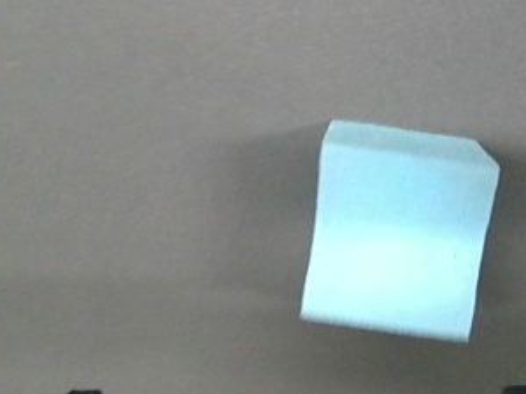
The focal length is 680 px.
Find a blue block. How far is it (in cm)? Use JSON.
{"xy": [402, 228], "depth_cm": 21.7}
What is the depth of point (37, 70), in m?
0.273
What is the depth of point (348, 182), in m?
0.217
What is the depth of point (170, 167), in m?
0.279
